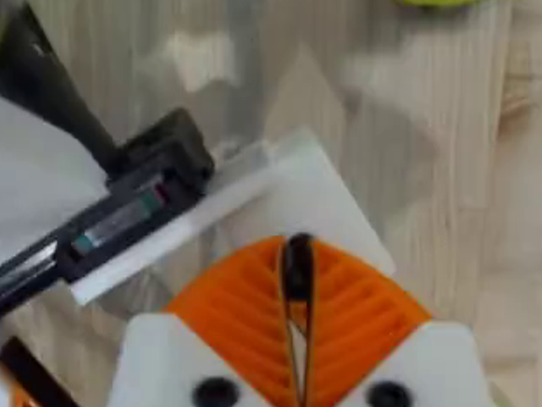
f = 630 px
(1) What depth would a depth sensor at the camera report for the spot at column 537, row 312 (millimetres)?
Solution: Approximately 405mm.
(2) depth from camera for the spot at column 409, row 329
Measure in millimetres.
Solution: Approximately 157mm.
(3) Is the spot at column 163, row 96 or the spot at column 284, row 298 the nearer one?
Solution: The spot at column 284, row 298.
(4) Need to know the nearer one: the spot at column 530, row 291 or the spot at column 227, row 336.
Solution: The spot at column 227, row 336.
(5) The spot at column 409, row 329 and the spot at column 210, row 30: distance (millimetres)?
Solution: Approximately 244mm.
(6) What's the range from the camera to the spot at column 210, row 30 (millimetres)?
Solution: Approximately 354mm.
